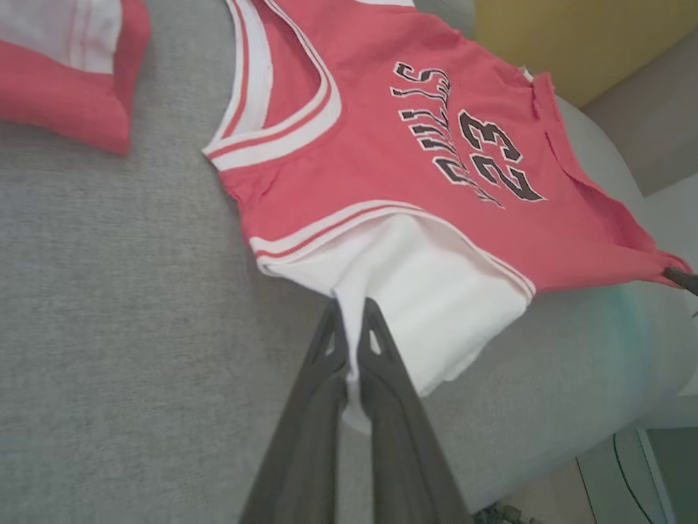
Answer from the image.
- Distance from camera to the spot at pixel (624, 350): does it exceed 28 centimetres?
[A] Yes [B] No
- A
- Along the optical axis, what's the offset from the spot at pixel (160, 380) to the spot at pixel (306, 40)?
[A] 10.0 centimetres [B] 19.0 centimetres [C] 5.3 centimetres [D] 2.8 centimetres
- A
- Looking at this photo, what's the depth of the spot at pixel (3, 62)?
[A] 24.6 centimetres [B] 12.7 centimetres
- B
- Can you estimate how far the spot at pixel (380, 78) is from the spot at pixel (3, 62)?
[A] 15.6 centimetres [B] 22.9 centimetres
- B
